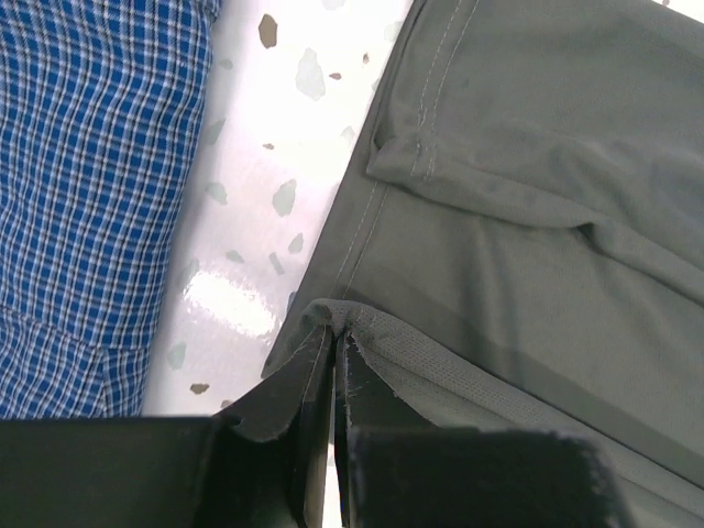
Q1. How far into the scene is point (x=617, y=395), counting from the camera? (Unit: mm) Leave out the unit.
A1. 198

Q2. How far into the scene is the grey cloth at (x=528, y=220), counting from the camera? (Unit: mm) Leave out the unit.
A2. 178

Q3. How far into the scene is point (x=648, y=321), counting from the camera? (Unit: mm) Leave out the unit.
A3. 194

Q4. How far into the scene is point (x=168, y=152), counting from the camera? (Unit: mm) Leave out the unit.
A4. 164

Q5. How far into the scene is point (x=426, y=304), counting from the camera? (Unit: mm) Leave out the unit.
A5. 195

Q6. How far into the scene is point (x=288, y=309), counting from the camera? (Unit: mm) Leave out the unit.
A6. 197

